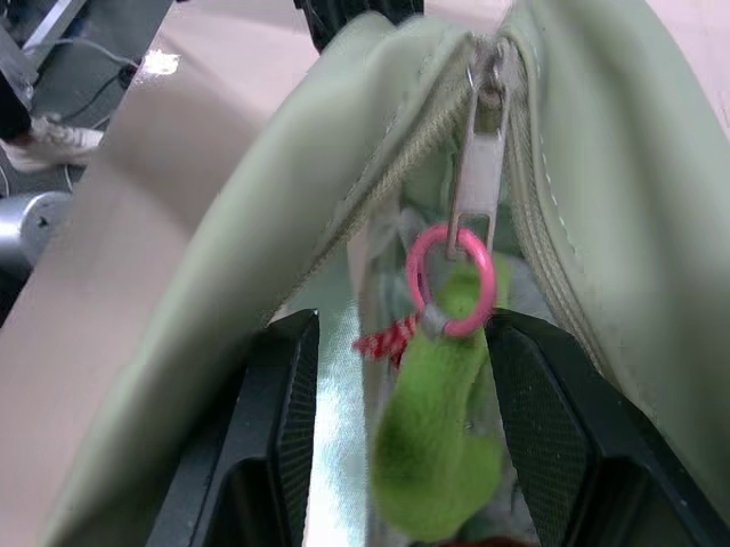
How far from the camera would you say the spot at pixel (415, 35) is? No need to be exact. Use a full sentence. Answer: The spot at pixel (415, 35) has a depth from the camera of 8 centimeters.
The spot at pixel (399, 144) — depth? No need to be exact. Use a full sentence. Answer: The spot at pixel (399, 144) lies at roughly 8 centimeters from the camera.
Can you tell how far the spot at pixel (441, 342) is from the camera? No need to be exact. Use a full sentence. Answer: The spot at pixel (441, 342) sits 10 centimeters from the camera.
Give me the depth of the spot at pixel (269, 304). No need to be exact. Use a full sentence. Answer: The z-distance from the camera to the spot at pixel (269, 304) is 7 centimeters.
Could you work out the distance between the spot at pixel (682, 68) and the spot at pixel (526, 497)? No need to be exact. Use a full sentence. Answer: The 3D distance between the spot at pixel (682, 68) and the spot at pixel (526, 497) comes to 9 centimeters.
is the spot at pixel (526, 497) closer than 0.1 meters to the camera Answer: yes
